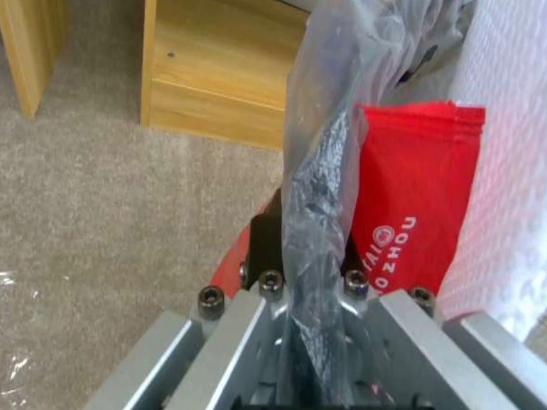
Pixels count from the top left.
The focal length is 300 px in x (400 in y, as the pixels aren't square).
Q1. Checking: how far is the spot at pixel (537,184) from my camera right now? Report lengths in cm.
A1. About 9.2 cm

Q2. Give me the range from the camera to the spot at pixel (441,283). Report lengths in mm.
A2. About 132 mm

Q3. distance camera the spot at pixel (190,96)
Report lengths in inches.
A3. About 22.9 in

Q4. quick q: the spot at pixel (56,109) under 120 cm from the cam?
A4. Yes

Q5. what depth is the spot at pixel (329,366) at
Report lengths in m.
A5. About 0.088 m

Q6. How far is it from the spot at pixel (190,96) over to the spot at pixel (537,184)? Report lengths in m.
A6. About 0.566 m

